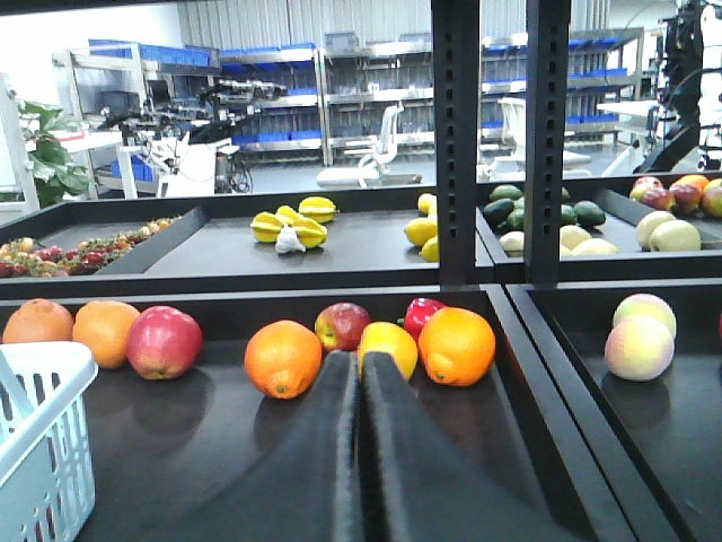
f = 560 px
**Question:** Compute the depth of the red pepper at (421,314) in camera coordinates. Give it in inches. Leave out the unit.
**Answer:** 29.4

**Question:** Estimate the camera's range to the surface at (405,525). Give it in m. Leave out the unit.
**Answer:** 0.061

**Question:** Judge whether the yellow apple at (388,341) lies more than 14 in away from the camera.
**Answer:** Yes

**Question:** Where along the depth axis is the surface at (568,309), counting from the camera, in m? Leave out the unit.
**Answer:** 0.794

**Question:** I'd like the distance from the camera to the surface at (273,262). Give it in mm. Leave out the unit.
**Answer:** 1203

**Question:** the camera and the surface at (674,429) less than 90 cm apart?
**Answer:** Yes

